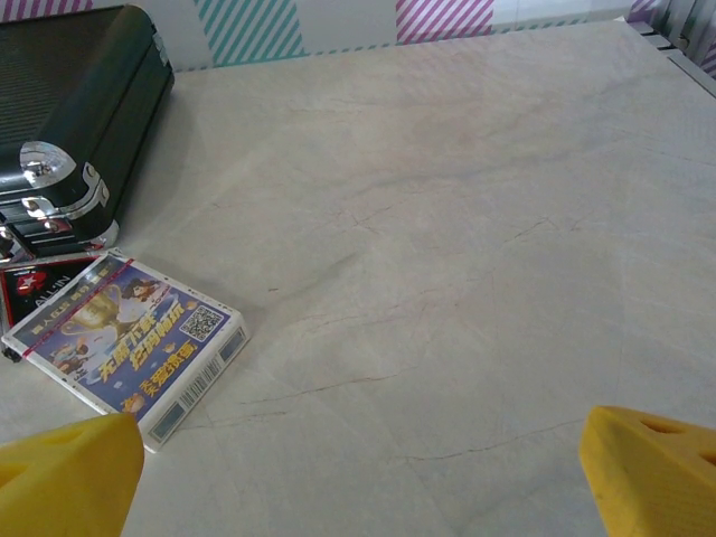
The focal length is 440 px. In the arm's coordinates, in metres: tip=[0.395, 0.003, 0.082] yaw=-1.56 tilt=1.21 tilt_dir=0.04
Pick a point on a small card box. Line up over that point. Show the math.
Small card box: pixel (129, 341)
Spot straight below the gripper: (378, 523)
Error right in the image ≈ -0.099 m
Error up in the image ≈ 0.063 m
Image right, in the arm's axes = (cos(yaw), sin(yaw)) = (cos(-1.56), sin(-1.56)) = (0.011, -1.000)
Image up, in the arm's axes = (-sin(yaw), cos(yaw)) = (1.000, 0.011)
Move = error right × image right + error up × image up = -0.099 × (0.011, -1.000) + 0.063 × (1.000, 0.011) = (0.062, 0.100) m
Goal = tip + move = (0.395, 0.003) + (0.062, 0.100) = (0.457, 0.103) m
Distance to move = √(0.062² + 0.100²) = 0.118 m
Lined up to begin with (within 0.02 m)? 0.118 ≥ 0.02, so no
